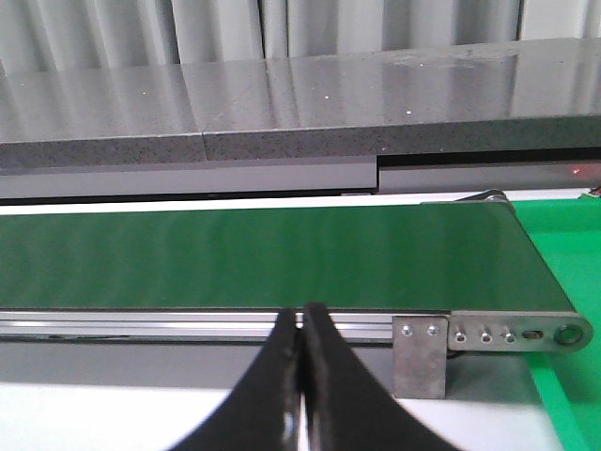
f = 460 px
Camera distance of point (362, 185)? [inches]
about 24.1 inches

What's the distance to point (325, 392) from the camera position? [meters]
about 0.076 meters

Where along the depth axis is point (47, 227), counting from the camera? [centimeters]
about 43.7 centimeters

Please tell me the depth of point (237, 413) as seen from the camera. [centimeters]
about 7.0 centimeters

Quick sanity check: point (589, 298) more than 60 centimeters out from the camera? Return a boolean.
false

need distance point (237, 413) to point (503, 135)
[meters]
about 0.551 meters

